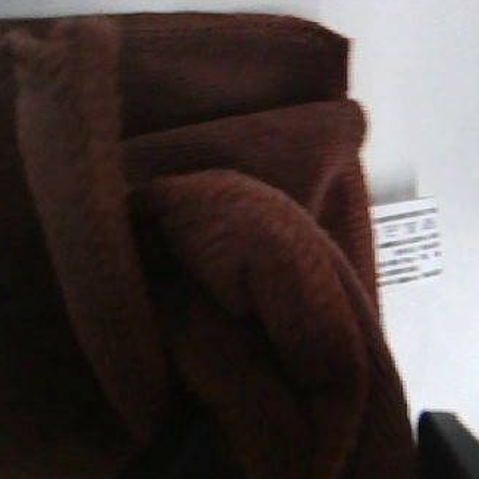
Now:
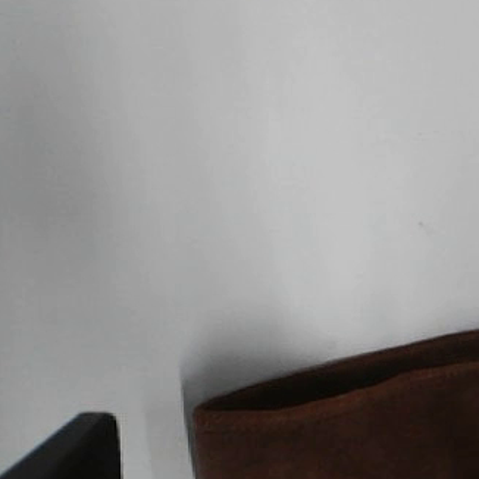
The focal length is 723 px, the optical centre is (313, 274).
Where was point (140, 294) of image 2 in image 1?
out of view
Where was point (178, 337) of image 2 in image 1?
out of view
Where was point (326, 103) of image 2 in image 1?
out of view
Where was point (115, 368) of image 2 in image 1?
out of view
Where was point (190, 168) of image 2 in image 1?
out of view
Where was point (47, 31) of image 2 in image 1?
out of view
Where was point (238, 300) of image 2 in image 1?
out of view
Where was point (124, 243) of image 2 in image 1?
out of view
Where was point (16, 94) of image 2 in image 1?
out of view
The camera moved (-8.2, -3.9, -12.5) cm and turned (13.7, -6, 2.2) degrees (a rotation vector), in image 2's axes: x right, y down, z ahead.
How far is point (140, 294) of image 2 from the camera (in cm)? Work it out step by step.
In image 1: out of view, so can't triangulate
Estimated depth ≈ 24.2 cm
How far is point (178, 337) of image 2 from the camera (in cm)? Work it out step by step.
In image 1: out of view, so can't triangulate
Estimated depth ≈ 24.7 cm
